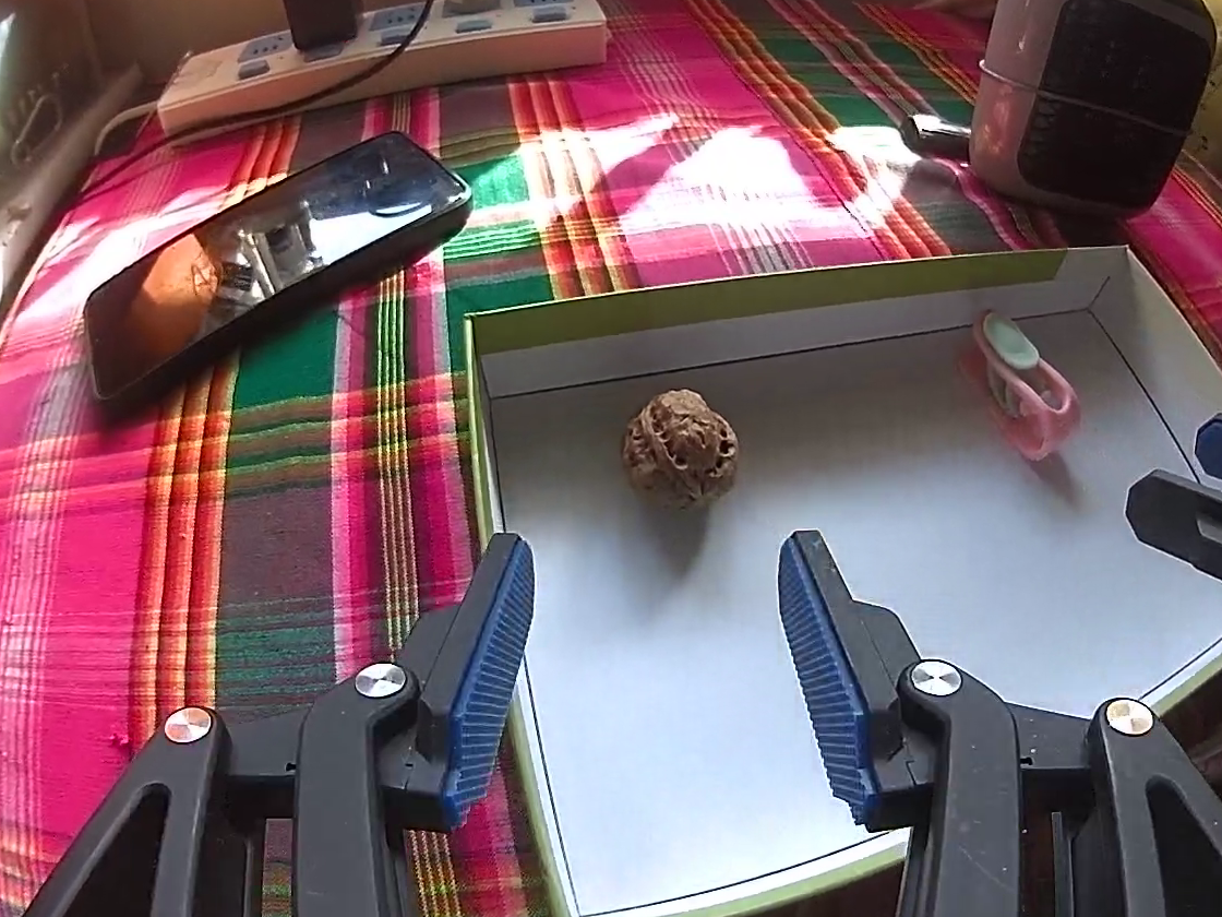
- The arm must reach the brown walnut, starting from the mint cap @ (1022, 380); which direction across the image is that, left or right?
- left
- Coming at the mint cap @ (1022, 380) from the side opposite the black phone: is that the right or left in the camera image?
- right
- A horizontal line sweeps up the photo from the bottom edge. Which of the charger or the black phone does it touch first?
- the black phone
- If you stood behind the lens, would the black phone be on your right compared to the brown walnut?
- no
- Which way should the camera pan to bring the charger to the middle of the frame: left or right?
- left
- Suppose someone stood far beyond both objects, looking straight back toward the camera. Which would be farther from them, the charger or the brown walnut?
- the brown walnut
